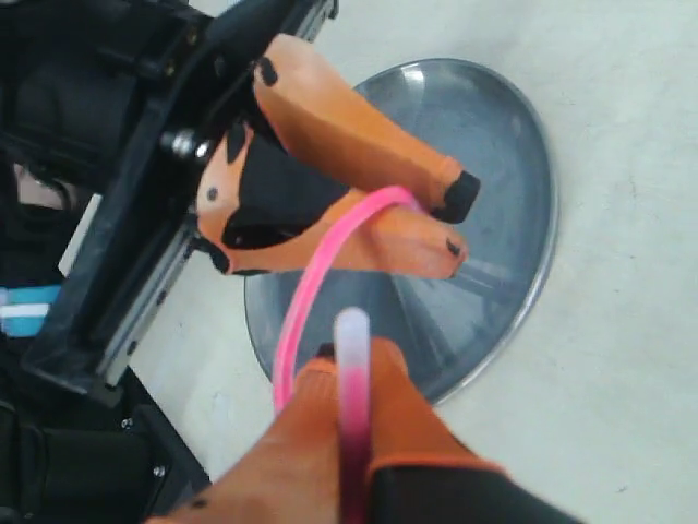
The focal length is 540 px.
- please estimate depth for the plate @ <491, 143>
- Estimated at 321 millimeters.
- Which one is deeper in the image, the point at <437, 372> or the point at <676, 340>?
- the point at <437, 372>
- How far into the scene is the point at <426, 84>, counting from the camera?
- Roughly 364 millimeters from the viewpoint.
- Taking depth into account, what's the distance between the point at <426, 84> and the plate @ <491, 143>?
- They're about 72 millimeters apart.
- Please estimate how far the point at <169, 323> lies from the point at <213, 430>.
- The distance is about 131 millimeters.
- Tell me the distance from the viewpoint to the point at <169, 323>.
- Depth: 519 millimeters.
